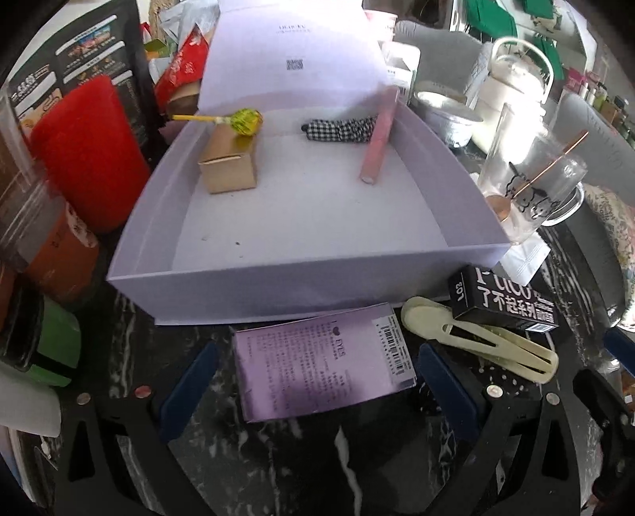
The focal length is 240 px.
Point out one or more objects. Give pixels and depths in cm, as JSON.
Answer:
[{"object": "white box", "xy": [310, 284], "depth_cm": 11.0}, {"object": "pink tube", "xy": [379, 137], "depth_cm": 19.4}, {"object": "brown carton", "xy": [230, 165], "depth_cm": 17.5}, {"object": "purple packet", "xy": [324, 363], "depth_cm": 11.2}]

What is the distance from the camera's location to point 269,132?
0.802ft

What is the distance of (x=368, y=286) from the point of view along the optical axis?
0.118 metres

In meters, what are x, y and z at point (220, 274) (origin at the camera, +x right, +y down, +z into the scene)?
(-0.040, 0.003, 0.097)

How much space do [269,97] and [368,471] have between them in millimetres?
324

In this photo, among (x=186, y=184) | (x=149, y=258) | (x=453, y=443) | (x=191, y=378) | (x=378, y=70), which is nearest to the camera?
(x=191, y=378)

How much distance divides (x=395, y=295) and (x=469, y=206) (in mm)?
82

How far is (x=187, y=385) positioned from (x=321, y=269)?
71mm

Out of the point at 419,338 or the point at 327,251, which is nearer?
the point at 419,338

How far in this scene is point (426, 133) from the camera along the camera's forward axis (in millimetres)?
173

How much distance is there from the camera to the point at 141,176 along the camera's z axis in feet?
0.622

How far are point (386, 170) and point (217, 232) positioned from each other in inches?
6.48

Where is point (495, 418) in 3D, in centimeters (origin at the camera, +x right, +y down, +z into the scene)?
(5.5, 4.6, 4.8)

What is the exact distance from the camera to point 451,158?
14.7cm

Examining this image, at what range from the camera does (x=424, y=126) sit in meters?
0.173

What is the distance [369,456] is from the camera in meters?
0.100

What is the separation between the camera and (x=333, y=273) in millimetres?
104

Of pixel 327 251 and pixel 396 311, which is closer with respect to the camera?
pixel 396 311
